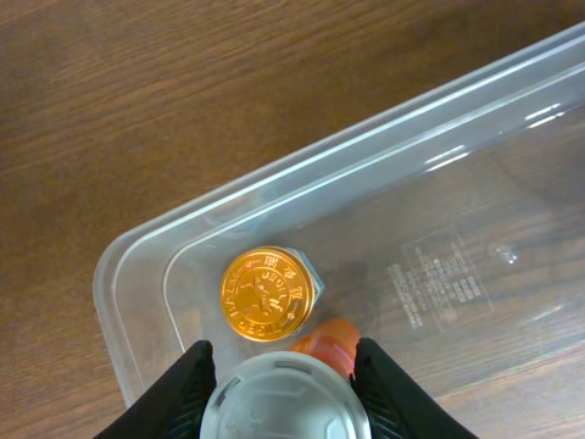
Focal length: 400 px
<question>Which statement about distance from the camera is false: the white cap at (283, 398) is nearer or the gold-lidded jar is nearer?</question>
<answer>the gold-lidded jar is nearer</answer>
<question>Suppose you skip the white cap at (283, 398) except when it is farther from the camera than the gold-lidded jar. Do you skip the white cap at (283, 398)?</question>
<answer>yes</answer>
